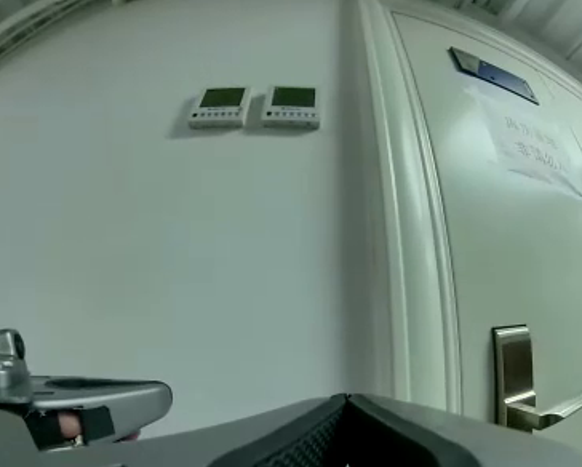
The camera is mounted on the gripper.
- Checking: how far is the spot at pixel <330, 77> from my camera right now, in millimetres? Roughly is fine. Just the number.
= 416
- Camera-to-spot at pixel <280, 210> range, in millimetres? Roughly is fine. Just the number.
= 312
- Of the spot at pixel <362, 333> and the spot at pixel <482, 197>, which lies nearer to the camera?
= spot at pixel <362, 333>
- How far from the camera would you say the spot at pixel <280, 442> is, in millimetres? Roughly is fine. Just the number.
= 58
